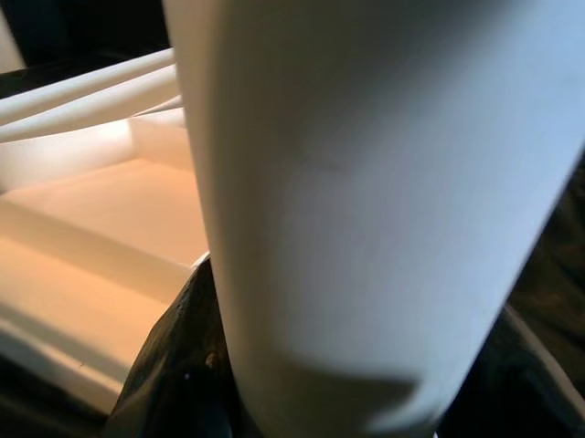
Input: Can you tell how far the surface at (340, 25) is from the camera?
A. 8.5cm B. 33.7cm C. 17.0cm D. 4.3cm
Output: D. 4.3cm
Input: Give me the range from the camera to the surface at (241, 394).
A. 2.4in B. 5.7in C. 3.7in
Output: A. 2.4in
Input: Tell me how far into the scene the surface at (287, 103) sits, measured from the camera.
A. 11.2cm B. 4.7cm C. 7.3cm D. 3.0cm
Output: B. 4.7cm
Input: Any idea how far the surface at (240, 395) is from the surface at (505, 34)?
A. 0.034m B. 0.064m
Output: B. 0.064m
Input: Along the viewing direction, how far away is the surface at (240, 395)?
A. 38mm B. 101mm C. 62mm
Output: C. 62mm
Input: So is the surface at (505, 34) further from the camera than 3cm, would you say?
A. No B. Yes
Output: B. Yes
